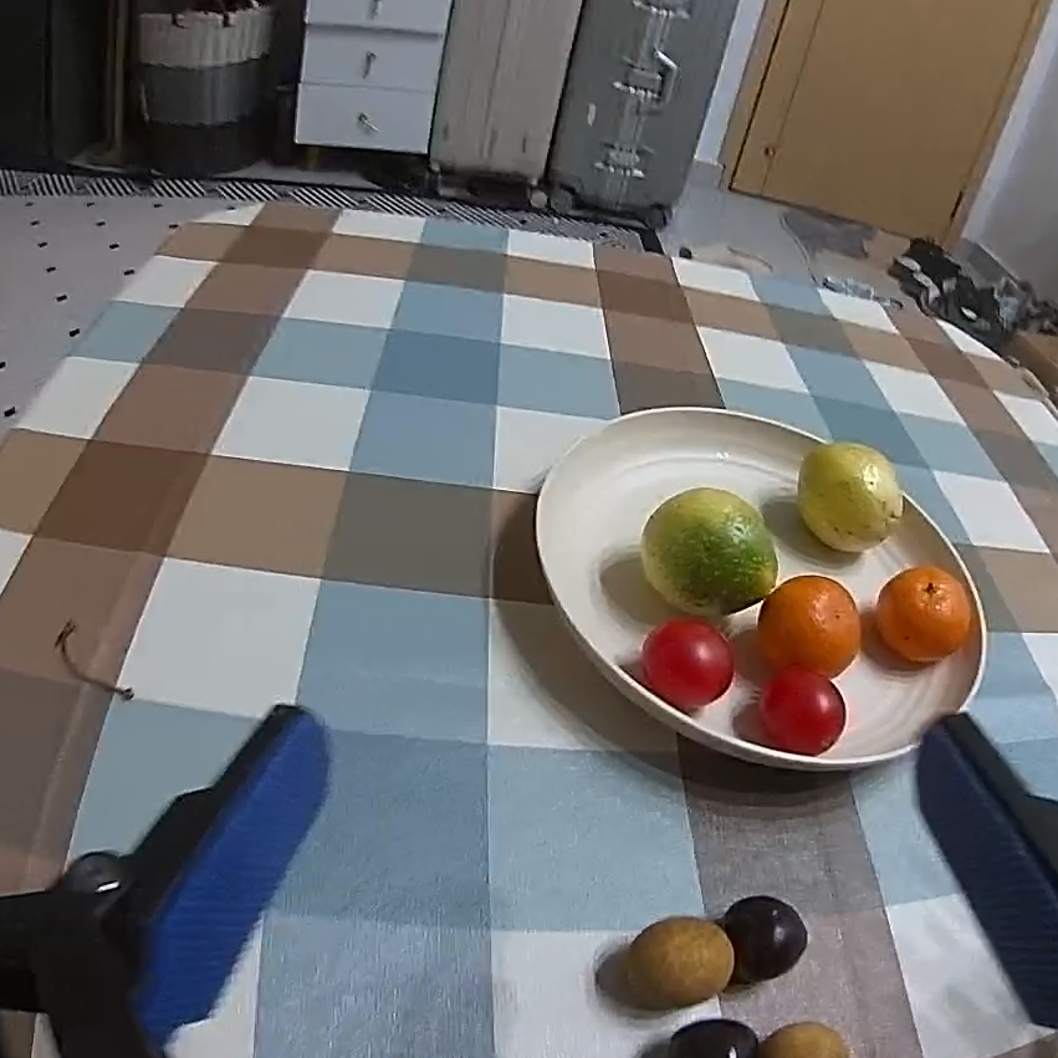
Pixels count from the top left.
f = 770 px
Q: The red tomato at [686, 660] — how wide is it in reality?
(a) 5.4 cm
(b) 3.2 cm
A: (b) 3.2 cm
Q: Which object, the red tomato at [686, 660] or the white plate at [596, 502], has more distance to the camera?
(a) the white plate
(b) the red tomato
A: (a) the white plate
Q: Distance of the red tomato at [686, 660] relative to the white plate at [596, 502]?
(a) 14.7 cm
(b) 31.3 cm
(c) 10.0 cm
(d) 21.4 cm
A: (c) 10.0 cm
